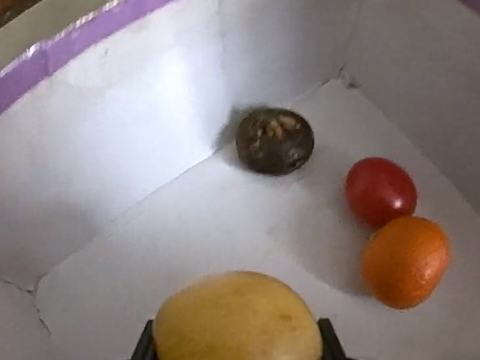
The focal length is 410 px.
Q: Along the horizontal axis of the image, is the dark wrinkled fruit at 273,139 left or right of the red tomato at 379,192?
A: left
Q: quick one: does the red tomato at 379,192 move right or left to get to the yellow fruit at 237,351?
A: left
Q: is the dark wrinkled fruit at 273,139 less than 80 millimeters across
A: Yes
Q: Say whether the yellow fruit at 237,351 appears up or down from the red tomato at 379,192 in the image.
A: down
